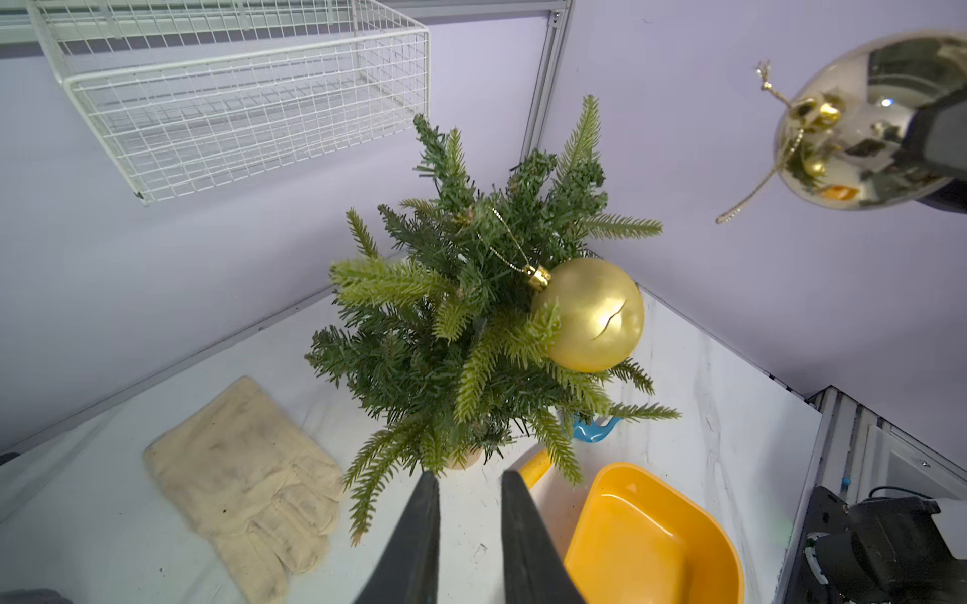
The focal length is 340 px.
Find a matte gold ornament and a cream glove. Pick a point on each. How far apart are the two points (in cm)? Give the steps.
Matte gold ornament: at (589, 313), depth ≈ 16.1 cm
Cream glove: at (246, 481), depth ≈ 40.4 cm
Gap across the image ≈ 38.3 cm
Depth gap = 40.4 − 16.1 = 24.3 cm
Total distance = √(gap across the image² + depth gap²) = √(38.3² + 24.3²) = 45.4 cm
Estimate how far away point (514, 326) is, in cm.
20.1
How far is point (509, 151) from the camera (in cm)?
79.9
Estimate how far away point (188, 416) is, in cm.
45.0
